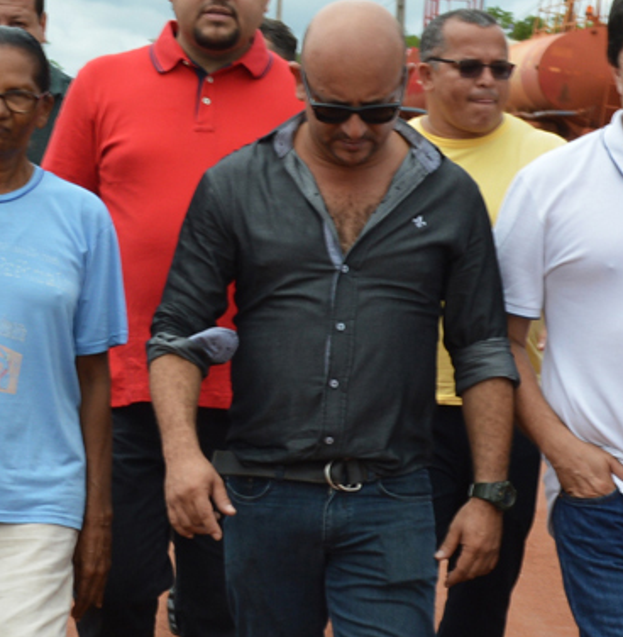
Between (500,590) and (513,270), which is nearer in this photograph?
(513,270)

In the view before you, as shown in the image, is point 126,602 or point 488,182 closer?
point 126,602

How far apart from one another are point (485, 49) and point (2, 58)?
205 centimetres

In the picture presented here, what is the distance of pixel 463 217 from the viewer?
415 cm

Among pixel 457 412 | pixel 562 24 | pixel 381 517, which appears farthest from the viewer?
pixel 562 24

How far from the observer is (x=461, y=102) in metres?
5.73

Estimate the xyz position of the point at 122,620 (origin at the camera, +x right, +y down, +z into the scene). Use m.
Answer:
(-0.53, 0.85, 4.75)

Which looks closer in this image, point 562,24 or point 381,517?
point 381,517

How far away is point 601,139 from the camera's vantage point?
4339 mm

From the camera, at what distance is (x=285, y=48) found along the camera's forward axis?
9.20m

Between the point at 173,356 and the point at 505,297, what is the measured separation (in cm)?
85

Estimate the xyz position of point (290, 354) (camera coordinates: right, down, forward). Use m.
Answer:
(-0.05, 0.09, 4.07)

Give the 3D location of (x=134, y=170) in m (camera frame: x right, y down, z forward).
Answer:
(-0.49, -0.41, 4.71)

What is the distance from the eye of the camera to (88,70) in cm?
485

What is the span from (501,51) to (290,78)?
1.08 metres

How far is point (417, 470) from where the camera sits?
163 inches

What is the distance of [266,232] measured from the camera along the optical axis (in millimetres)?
4103

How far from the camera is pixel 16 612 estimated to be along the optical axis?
4.08m

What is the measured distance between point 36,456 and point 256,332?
0.62m

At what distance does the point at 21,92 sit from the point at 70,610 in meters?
1.31

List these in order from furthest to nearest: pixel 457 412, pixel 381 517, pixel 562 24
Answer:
pixel 562 24, pixel 457 412, pixel 381 517

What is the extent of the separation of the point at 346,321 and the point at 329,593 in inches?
26.1

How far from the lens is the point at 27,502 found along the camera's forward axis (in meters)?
4.12
